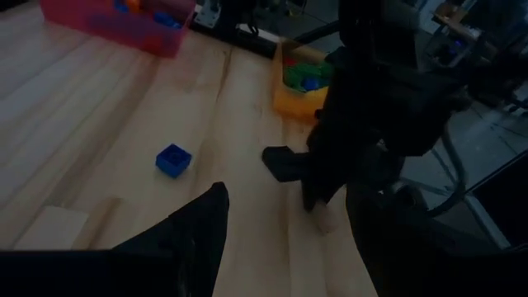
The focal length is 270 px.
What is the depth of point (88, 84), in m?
0.412
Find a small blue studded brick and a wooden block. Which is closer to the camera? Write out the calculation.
Small blue studded brick: at (173, 159), depth ≈ 34.7 cm
Wooden block: at (52, 233), depth ≈ 25.7 cm
Depths: 25.7 < 34.7
Closer: wooden block
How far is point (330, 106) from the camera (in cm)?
29.9
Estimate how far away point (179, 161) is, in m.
0.348
